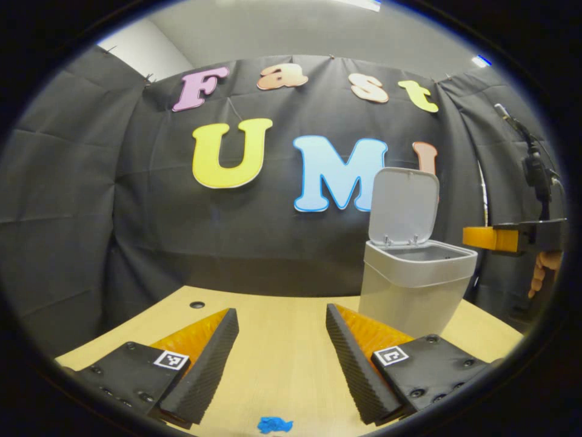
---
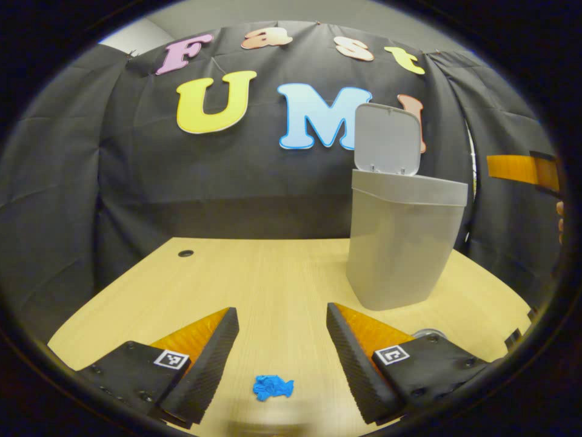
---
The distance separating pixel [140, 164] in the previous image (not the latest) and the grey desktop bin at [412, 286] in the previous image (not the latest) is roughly 109 centimeters.
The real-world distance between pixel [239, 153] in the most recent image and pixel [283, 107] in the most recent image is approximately 26 centimeters.
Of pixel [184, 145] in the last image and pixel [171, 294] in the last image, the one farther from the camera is pixel [184, 145] in the last image.
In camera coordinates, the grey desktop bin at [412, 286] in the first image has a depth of 26 centimeters.
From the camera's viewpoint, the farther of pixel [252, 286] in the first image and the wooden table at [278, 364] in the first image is pixel [252, 286] in the first image.
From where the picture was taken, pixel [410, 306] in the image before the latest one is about 26 centimeters away.
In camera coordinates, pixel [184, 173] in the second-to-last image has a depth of 69 centimeters.
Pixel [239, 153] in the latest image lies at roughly 66 centimeters from the camera.
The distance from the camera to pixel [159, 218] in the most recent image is 70 centimeters.
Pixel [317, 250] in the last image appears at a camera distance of 66 centimeters.
